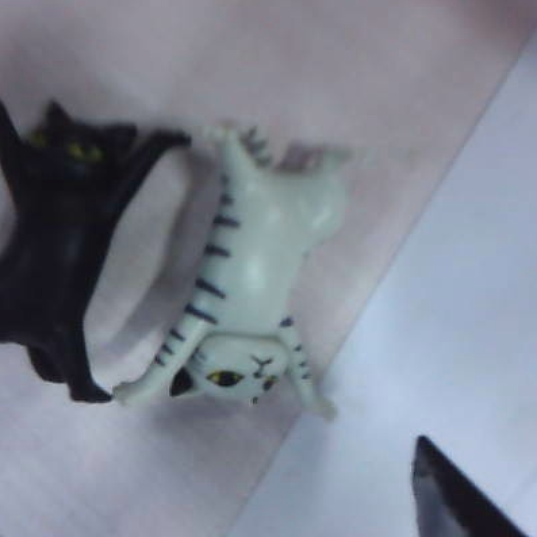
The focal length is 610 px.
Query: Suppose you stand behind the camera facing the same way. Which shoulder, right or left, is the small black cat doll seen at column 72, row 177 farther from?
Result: Right.
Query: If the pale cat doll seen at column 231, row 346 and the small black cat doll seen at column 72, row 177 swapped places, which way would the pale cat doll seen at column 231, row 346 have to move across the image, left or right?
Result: Left.
